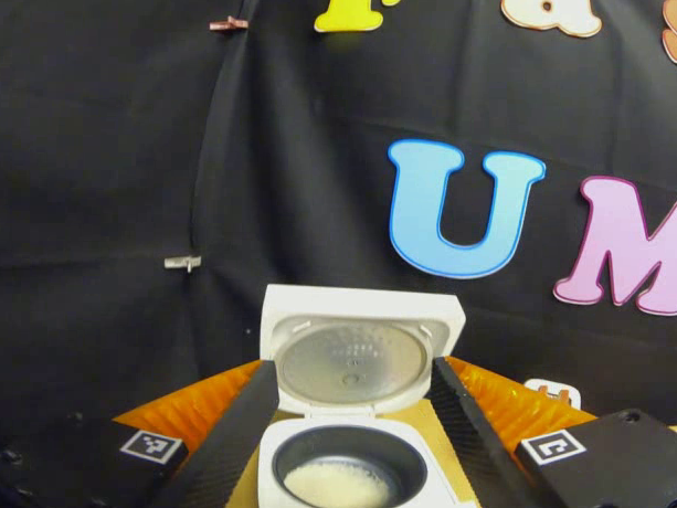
Input: Does the camera see the spot at pixel column 190, row 425 at a greater distance than the spot at pixel column 288, row 156? True or false?
Output: false
Input: Work out how far the spot at pixel column 231, row 62 is from the camera's viewpoint. [mm] Just the number.
Output: 827
Input: Is the camera more than 300 millimetres away from the spot at pixel column 395, row 36? True or false?
Output: true
Input: Estimate the distance between the camera and the spot at pixel column 172, row 198. [mm] Just the number.
Output: 837
Input: I'd like the distance from the camera to the spot at pixel column 622, row 243. [mm] Just the number.
Output: 537
Input: What's the range from the camera to the spot at pixel column 529, row 31 in mm? Just the number.
Output: 525
